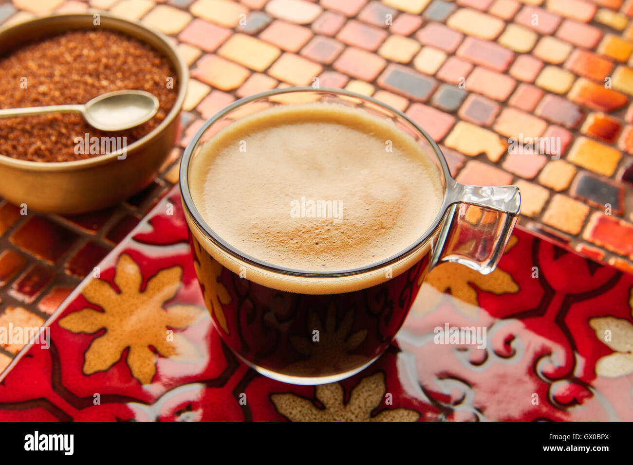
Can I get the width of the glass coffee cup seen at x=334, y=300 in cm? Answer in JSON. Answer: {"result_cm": 9.1}
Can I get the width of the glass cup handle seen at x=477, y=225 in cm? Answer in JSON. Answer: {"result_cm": 2.2}
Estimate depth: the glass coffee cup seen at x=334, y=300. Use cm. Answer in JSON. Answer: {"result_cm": 27.3}
